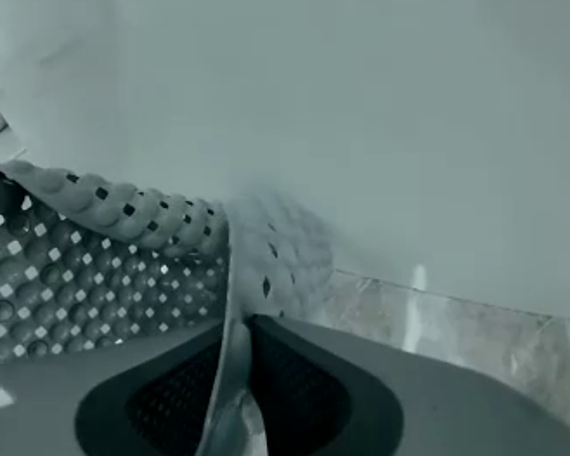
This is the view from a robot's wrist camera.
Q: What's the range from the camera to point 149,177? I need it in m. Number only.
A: 0.389
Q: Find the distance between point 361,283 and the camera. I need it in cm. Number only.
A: 38.6
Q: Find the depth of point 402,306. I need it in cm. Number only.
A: 36.1
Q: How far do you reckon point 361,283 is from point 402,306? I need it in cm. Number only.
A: 6.7
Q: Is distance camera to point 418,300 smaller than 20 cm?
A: No
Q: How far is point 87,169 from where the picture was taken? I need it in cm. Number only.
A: 45.4
